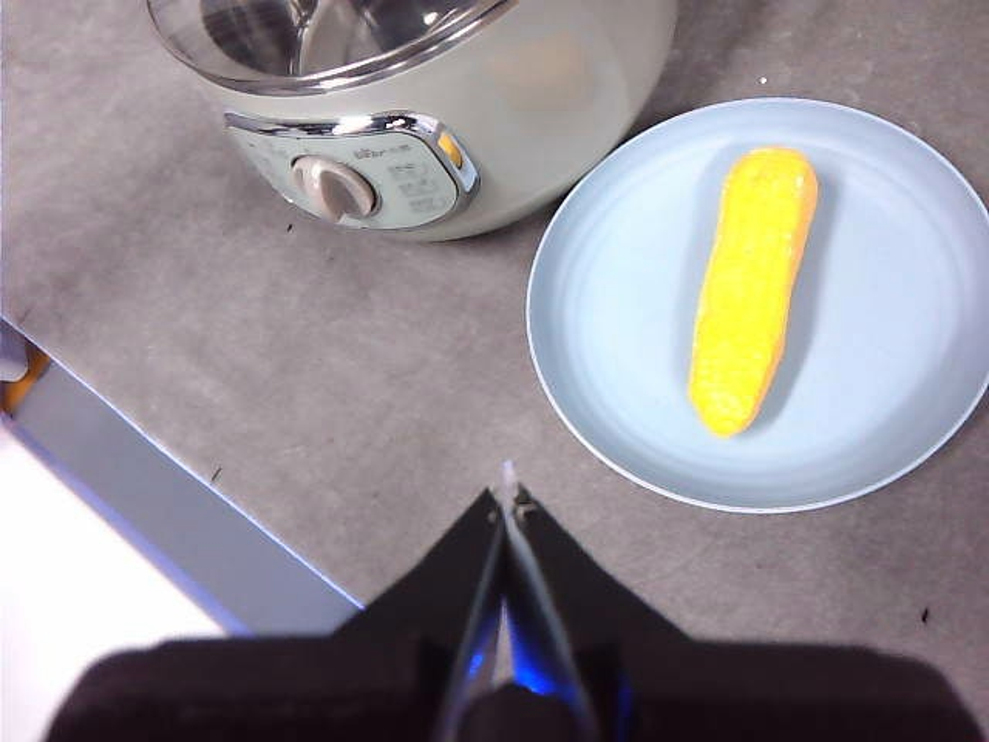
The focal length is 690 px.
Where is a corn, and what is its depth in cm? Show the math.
Position in the image: (770, 186)
Endpoints: (718, 433), (779, 149)
Size in the image = sqrt((779 - 718)**2 + (433 - 149)**2) = 290 px
Real size ~ 13.0 cm
Depth = focal length * real size / size in the image = 690 * 13.0 / 290 = 30.9 cm
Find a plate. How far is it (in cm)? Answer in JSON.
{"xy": [884, 367], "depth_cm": 30.0}
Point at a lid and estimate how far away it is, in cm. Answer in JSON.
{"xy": [272, 47], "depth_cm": 37.1}
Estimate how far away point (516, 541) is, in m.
0.106
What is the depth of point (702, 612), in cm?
29.2
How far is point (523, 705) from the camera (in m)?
0.099
